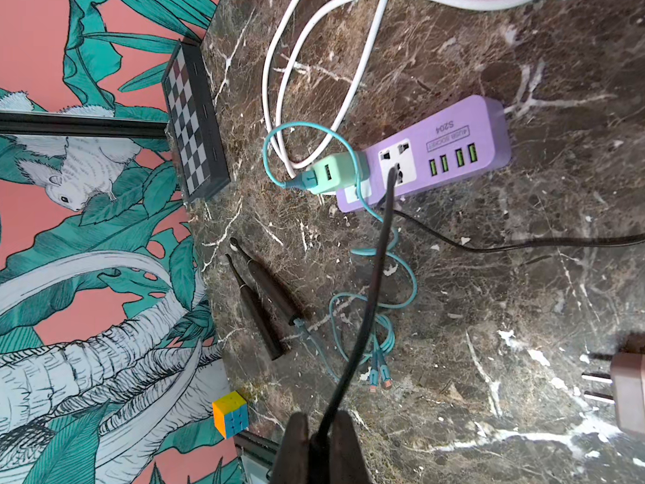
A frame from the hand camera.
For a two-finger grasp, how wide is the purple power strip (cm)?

~5cm

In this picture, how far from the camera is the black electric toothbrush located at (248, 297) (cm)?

~56cm

